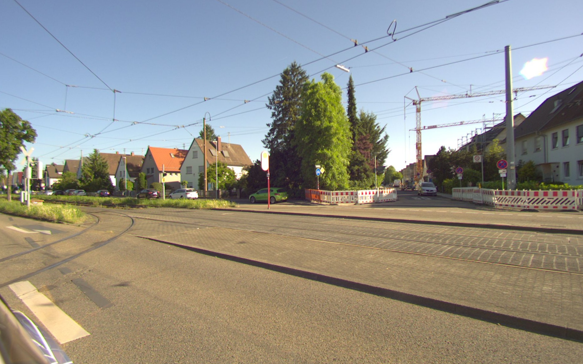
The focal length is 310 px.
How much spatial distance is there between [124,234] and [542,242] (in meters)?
11.6

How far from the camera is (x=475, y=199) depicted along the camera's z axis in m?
22.4

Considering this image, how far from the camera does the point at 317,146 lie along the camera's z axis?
28.2 metres

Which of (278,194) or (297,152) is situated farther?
(297,152)

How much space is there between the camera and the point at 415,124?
79012 mm

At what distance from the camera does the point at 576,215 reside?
13365 millimetres

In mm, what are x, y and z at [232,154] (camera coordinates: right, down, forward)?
(-11364, -5113, 59817)

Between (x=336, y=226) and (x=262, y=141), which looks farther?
(x=262, y=141)

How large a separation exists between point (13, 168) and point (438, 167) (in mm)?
50023

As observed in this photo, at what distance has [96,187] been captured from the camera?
71990 mm

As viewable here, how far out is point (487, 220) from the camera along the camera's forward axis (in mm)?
11326

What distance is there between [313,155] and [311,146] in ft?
3.19

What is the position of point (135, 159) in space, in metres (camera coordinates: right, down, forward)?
(-38.39, -5.46, 76.28)

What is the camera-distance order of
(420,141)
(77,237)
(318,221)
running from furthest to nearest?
(420,141) > (318,221) > (77,237)

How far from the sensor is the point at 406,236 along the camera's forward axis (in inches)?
341

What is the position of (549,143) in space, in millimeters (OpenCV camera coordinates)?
(24216, -3529, 29378)

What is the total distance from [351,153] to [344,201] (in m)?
10.8

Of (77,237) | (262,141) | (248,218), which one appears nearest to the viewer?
(77,237)

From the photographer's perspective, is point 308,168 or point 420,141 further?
point 420,141

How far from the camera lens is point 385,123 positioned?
4803cm

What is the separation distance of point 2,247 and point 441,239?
11654mm

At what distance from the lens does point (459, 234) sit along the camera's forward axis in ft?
29.4

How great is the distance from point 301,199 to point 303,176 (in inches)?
86.6
